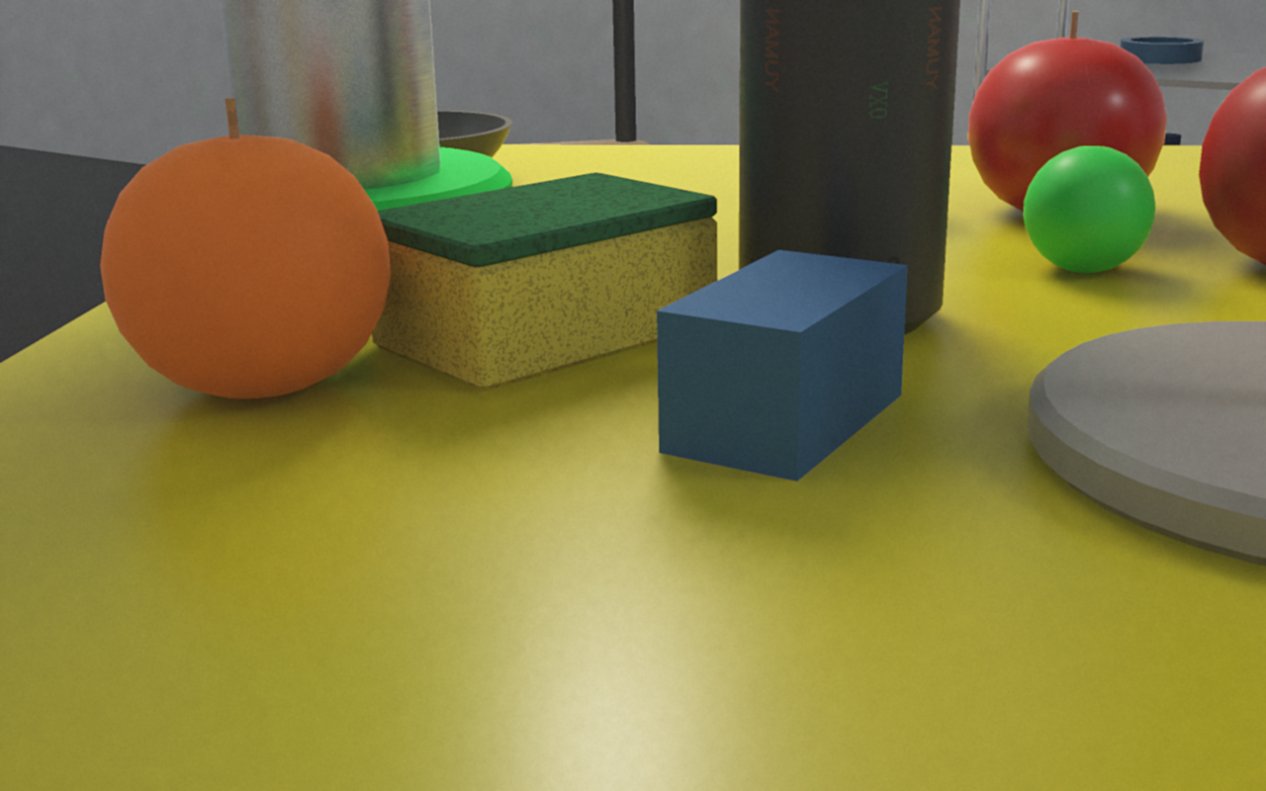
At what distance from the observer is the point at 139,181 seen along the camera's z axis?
1.152 ft

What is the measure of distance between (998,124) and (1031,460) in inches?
9.74

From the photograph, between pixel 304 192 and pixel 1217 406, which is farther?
pixel 304 192

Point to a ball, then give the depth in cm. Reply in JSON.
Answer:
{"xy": [1089, 209], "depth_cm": 45.7}

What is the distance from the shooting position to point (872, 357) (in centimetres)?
34.6

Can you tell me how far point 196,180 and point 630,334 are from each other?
0.129 metres

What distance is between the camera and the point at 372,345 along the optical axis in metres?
0.419

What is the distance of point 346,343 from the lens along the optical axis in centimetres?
36.3

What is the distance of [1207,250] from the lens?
0.508 m

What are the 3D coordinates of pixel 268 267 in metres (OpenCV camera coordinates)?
(-0.088, -0.031, 0.339)

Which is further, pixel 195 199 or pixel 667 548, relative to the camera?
pixel 195 199

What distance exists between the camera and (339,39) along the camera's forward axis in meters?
0.448

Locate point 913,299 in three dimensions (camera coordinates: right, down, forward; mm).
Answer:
(82, -28, 408)

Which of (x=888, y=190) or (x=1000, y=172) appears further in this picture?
(x=1000, y=172)

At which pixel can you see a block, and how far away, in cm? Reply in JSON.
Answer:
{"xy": [779, 361], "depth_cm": 30.9}

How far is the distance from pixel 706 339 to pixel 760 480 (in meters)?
0.034

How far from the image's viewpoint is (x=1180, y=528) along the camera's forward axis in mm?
280

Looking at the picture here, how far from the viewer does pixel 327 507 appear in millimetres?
308

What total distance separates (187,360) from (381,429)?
0.167 feet
